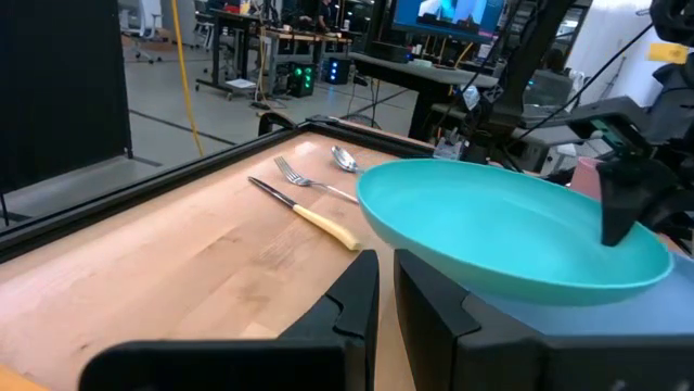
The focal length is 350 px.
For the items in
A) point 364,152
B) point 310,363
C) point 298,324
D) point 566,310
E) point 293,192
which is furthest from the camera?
point 364,152

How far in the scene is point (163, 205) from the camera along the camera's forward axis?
1.421 ft

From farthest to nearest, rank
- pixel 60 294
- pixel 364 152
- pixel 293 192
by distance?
pixel 364 152
pixel 293 192
pixel 60 294

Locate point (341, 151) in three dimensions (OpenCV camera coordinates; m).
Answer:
(-0.017, -0.092, 0.677)

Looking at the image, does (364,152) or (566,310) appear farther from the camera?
(364,152)

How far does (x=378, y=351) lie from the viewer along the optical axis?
300 millimetres

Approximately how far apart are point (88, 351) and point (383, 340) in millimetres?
227

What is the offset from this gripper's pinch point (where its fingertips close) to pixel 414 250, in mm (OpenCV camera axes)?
(31, 13, 115)

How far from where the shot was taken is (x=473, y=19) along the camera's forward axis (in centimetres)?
145.2

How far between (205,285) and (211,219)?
0.117 m

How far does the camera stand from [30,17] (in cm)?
176.1

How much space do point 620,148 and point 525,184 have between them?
91 millimetres

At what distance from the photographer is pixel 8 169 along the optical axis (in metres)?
1.816

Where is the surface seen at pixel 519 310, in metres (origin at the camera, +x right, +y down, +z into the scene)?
(0.183, 0.119, 0.376)

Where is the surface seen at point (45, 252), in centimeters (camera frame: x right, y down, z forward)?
(-28.7, 5.0, 32.6)

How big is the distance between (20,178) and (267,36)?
2.695 m

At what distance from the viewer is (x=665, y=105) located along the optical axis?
12.66 inches

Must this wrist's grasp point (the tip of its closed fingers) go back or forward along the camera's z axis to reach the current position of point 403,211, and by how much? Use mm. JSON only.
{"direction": "forward", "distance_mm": 234}

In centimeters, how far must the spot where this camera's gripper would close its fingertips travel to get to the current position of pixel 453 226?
26.0

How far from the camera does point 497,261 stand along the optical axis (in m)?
0.323

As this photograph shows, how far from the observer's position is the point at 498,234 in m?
0.352

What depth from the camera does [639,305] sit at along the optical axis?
431 mm

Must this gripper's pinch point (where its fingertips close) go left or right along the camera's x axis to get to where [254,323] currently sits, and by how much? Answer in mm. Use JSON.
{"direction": "left", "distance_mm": 92}

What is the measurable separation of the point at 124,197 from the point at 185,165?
11.4 cm

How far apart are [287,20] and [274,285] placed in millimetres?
4411

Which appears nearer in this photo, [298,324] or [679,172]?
[298,324]

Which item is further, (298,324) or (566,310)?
(566,310)
